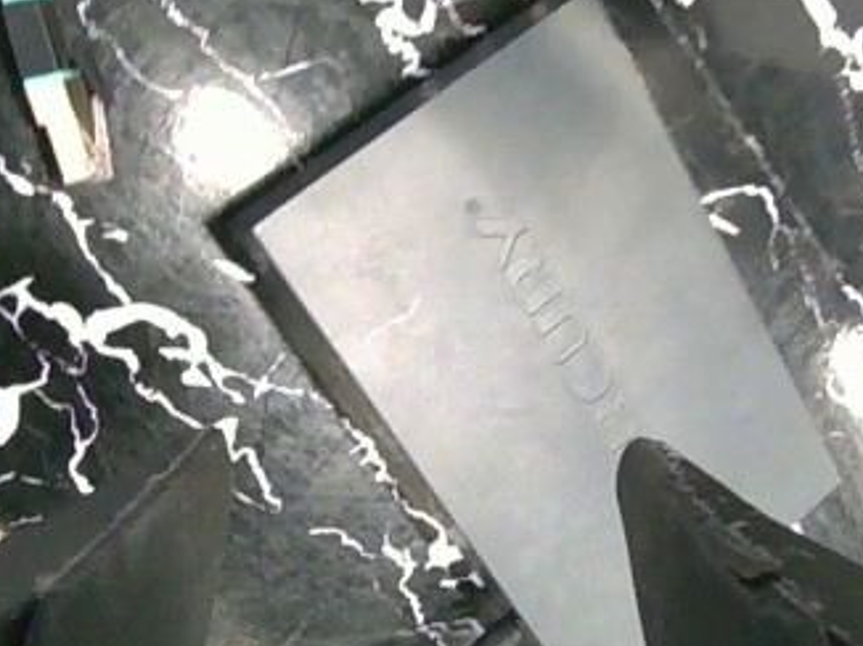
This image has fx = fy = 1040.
1. With the camera turning leftward, would whatever is at the centre of the current view leave the shot later or earlier than the teal-banded connector near (43, 59)?
earlier
2. When the gripper slides sideways to push the teal-banded connector near (43, 59), which side of the gripper trails, right or left, from the camera's view?
right
